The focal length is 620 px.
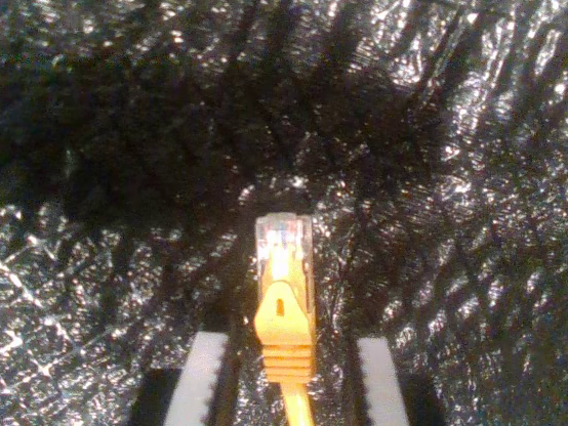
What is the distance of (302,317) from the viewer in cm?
13.4

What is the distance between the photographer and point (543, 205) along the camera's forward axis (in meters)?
0.15

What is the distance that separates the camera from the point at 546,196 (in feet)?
0.49

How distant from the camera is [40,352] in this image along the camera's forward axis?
14.2 cm

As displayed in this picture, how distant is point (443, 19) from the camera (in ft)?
0.42

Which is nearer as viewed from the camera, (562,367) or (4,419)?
(4,419)

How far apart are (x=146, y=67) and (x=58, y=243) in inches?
1.64

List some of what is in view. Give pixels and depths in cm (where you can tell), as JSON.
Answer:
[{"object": "black mat", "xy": [82, 124], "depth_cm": 12.4}, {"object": "cable", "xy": [285, 318]}]

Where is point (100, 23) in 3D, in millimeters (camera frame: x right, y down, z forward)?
(-34, -35, 117)

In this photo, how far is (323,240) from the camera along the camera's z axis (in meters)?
0.14

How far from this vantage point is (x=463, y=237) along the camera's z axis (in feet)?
0.49

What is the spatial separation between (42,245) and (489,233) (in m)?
0.10

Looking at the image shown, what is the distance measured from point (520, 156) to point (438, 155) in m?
0.02

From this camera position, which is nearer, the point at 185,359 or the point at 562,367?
the point at 185,359

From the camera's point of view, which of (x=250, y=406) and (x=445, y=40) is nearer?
(x=445, y=40)

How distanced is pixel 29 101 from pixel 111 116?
0.049 ft

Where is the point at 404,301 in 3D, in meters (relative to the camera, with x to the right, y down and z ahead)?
(0.030, 0.022, 0.155)

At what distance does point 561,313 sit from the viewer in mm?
165
